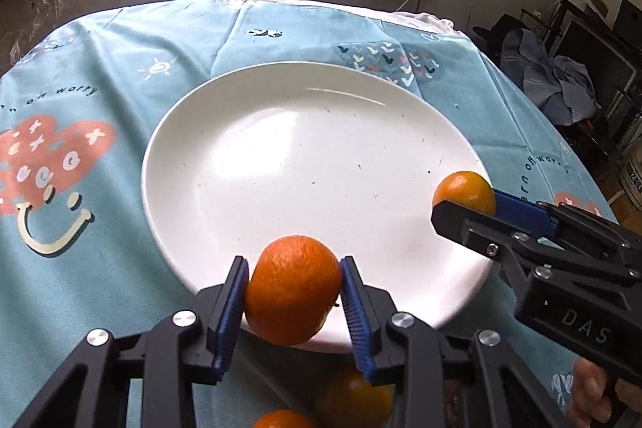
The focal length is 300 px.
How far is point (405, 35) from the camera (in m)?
0.426
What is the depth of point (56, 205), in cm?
17.3
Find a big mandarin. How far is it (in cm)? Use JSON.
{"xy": [293, 287], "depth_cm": 9.5}
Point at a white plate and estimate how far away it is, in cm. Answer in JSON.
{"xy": [334, 155], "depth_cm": 23.7}
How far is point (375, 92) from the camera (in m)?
0.275
